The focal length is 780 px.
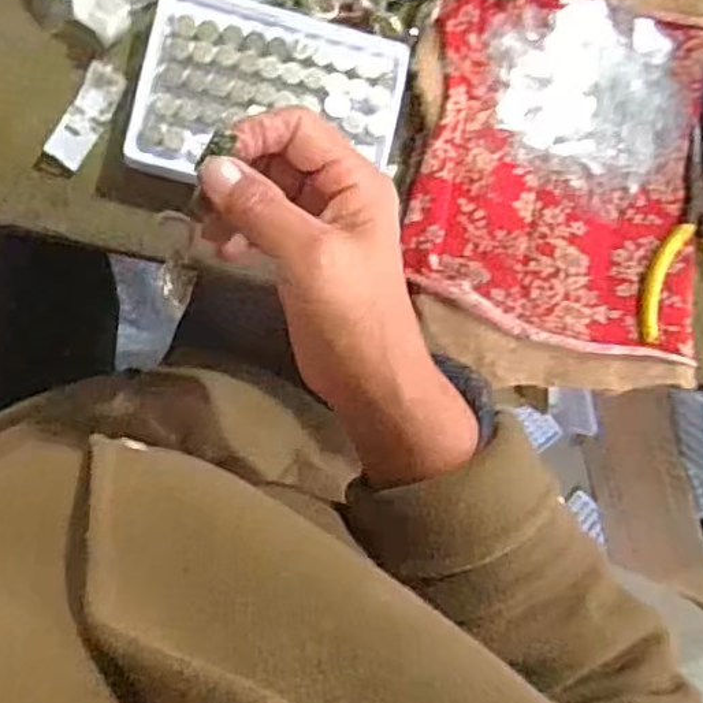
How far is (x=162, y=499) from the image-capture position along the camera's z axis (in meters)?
0.277

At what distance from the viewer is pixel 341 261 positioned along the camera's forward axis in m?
0.299

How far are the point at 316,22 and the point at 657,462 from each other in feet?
2.432

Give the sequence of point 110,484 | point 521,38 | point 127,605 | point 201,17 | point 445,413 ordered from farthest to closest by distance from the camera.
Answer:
point 521,38 → point 201,17 → point 445,413 → point 110,484 → point 127,605

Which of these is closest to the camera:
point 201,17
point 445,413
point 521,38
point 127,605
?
point 127,605

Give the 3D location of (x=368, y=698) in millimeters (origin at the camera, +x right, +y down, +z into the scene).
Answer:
(5, 101, 234)

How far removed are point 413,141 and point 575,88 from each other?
0.096 meters

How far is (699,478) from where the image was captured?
899 mm

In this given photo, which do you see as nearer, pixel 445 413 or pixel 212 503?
pixel 212 503

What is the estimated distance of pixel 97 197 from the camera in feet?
1.325

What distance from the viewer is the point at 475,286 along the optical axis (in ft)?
1.390

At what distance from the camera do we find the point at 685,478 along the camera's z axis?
0.914 m

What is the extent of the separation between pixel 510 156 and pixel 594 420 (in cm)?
75.1

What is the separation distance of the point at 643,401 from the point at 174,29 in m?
0.753

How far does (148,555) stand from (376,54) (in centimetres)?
27.8

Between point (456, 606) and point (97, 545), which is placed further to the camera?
point (456, 606)

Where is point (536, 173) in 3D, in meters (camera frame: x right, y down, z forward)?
(0.101, -0.098, 0.431)

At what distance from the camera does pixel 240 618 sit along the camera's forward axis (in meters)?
0.252

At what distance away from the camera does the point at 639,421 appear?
3.202ft

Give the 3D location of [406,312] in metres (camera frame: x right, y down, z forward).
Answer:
(0.022, -0.016, 0.322)

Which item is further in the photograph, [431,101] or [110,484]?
[431,101]

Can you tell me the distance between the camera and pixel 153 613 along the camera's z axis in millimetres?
249

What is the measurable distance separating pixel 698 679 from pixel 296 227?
1343 mm
